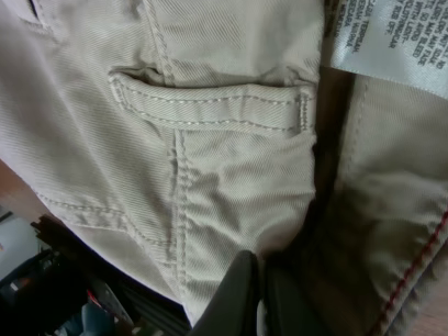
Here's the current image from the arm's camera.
Question: Someone facing the camera is told to glance toward the fabric at x=115, y=58. With 12 o'clock straight ahead, should they glance nearer 3 o'clock or 9 o'clock?
Answer: 3 o'clock

Question: If this photo were printed on thin paper, held up to a light and viewed from the back, on which side would the fabric at x=115, y=58 be: left or right?
Answer: Right

